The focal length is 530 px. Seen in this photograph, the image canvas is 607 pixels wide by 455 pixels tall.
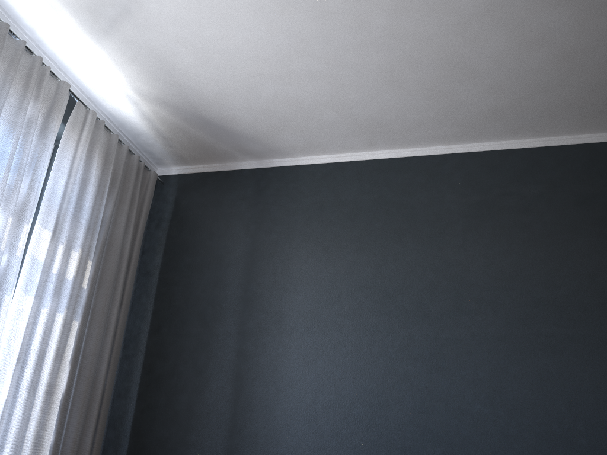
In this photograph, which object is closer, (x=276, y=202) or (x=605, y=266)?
(x=605, y=266)

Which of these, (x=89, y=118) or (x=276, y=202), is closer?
(x=89, y=118)

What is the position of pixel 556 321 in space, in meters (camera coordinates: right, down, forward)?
(1.44, 0.49, 2.99)

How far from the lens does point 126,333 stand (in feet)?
12.0

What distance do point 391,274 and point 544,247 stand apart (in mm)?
928

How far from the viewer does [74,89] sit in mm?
3233

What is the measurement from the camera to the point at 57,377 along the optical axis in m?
2.72

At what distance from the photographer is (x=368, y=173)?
145 inches

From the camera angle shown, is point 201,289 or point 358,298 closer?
point 358,298

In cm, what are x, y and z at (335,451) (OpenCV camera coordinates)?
(18, 124, 301)

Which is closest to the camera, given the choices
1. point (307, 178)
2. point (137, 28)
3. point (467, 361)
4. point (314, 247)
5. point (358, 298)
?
point (137, 28)

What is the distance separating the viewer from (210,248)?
3754 mm

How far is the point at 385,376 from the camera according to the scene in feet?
10.2

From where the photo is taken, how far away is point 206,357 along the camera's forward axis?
3431 millimetres

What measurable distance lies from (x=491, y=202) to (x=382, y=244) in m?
0.74

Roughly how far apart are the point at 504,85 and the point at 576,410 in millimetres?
1825

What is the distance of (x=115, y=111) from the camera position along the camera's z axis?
3.47m

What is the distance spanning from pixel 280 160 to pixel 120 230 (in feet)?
4.12

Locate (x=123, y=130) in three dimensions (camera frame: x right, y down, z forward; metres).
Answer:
(-1.26, -0.74, 3.68)

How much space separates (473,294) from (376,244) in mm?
681

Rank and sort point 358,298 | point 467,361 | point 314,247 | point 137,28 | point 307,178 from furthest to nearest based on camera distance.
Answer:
point 307,178, point 314,247, point 358,298, point 467,361, point 137,28

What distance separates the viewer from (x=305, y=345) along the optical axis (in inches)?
130

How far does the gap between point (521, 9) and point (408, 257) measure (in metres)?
1.54
